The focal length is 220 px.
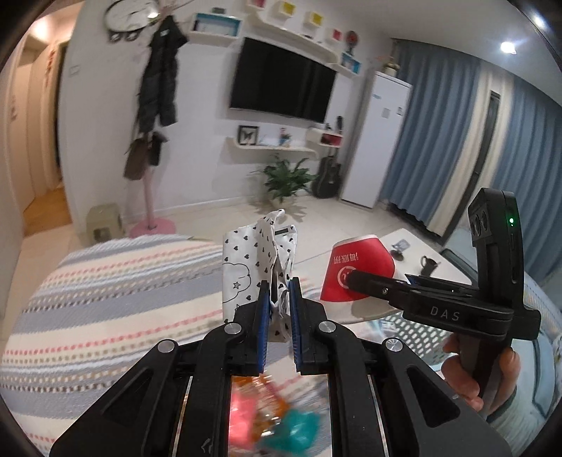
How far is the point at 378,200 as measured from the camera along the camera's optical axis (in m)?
2.860

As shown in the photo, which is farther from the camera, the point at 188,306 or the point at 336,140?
the point at 336,140

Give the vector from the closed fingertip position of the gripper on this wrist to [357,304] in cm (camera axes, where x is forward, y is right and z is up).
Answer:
(3.0, 6.1, -2.2)

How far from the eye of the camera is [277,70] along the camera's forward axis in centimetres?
146.9

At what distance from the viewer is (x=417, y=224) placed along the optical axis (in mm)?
2529

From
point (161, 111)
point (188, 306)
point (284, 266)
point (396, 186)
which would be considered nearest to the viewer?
point (284, 266)

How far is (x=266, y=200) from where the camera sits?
225.2 cm

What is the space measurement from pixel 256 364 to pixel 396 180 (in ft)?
10.140

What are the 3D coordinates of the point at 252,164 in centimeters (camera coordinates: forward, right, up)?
(197.0, -27.8, 64.9)

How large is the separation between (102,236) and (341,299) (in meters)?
1.622

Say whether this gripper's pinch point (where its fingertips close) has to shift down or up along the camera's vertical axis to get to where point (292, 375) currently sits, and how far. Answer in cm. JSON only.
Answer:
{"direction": "down", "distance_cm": 13.4}

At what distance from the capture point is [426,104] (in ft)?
6.297

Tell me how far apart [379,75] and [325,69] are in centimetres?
71.8

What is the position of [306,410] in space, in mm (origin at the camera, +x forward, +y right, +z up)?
(182, 29, -199)

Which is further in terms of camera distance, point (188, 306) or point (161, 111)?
point (161, 111)

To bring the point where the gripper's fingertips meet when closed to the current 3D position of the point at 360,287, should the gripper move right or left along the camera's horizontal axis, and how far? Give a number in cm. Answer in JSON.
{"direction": "right", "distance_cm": 6.0}

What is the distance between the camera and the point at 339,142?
2.265 meters

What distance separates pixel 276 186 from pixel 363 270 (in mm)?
1845

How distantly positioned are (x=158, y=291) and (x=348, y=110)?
2760 mm

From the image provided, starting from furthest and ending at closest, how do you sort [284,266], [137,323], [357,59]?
1. [357,59]
2. [137,323]
3. [284,266]

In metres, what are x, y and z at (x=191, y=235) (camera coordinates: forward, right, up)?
(1.558, -0.690, -0.019)

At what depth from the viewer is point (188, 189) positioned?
5.669 feet

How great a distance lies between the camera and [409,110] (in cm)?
211.0

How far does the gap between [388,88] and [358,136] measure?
0.753 metres

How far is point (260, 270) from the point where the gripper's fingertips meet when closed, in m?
0.027

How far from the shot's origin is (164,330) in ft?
0.718

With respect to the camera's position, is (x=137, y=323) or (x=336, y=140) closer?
(x=137, y=323)
